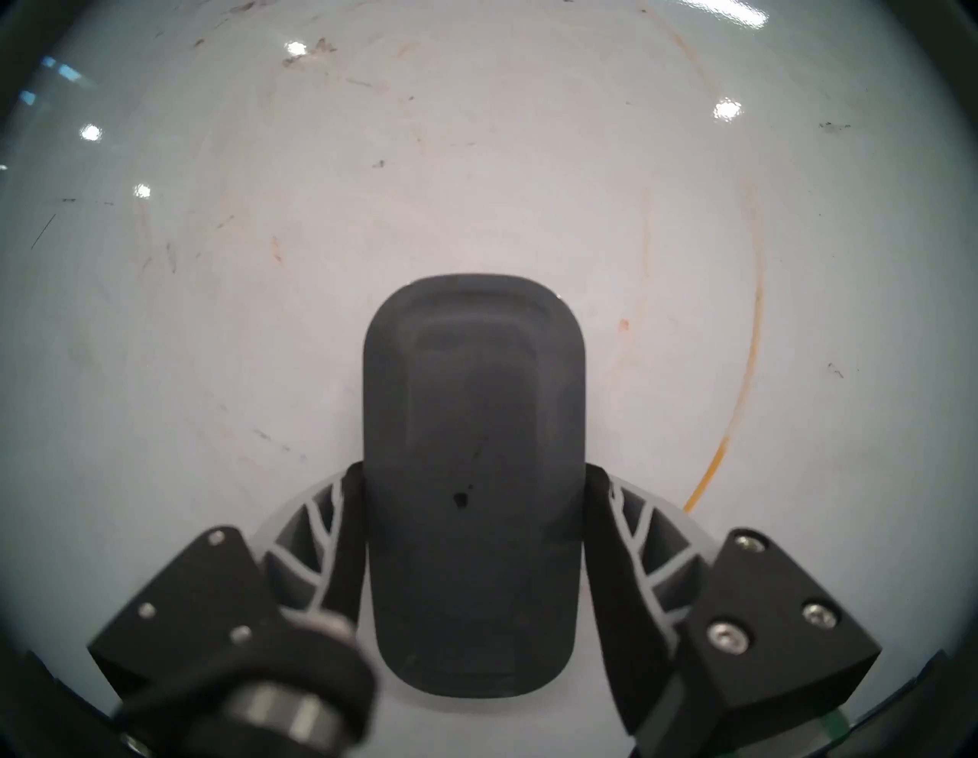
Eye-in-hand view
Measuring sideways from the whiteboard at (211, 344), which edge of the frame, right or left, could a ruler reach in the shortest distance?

left

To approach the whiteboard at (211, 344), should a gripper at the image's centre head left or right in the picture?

left

